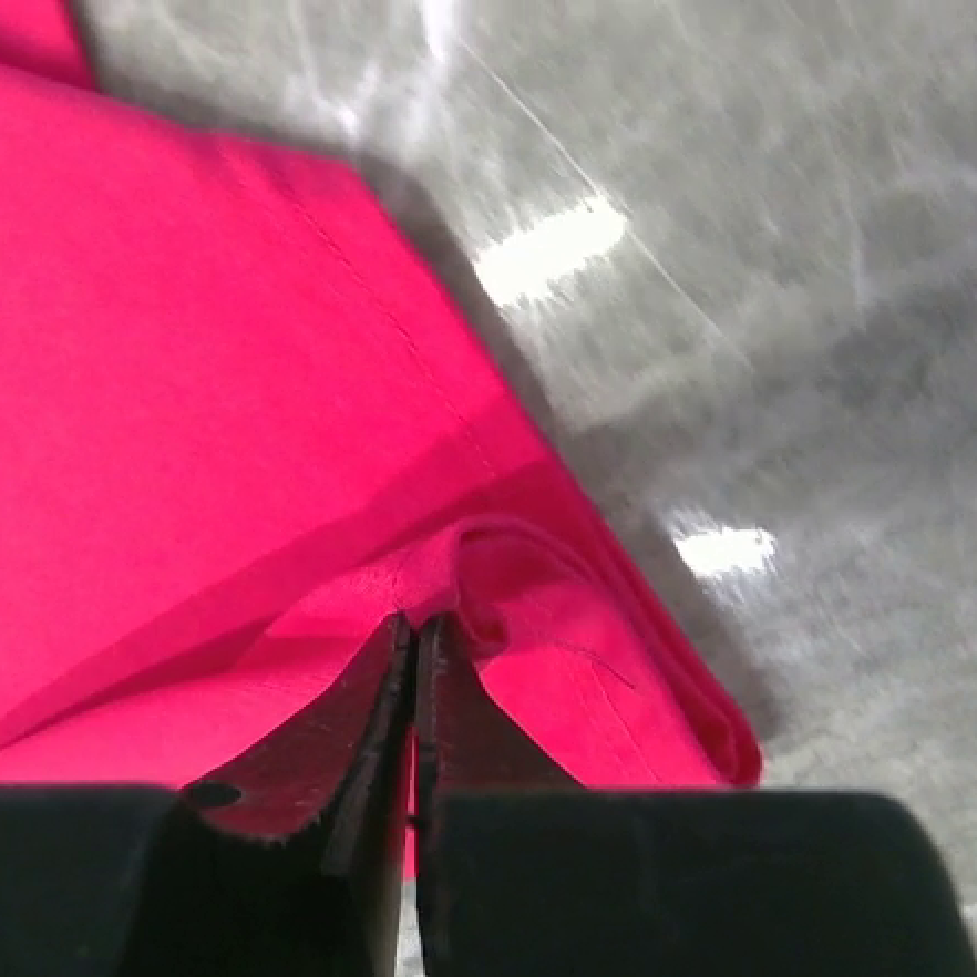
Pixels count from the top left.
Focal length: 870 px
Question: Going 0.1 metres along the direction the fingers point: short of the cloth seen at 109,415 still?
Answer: No.

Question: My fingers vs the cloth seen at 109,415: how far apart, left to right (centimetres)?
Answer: Left 7.7 centimetres.

